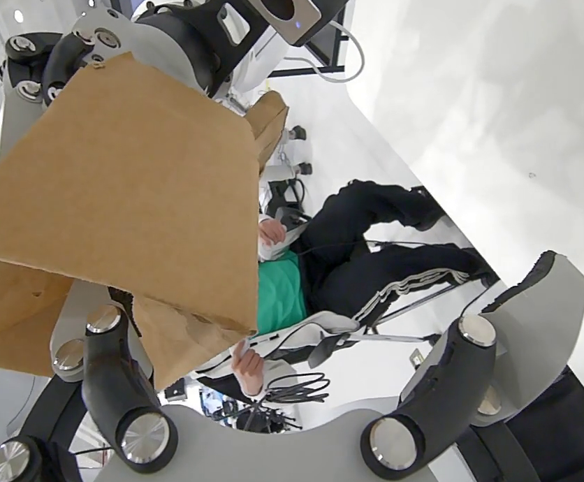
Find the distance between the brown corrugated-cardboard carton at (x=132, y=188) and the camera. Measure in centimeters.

10.2 centimeters

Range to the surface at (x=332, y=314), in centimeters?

101.5 centimeters

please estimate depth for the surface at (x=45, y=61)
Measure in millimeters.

128 millimeters

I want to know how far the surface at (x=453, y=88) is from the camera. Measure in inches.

11.4 inches

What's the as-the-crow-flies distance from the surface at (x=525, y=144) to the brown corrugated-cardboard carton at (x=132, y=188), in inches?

10.5 inches

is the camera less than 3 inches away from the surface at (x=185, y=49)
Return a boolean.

false

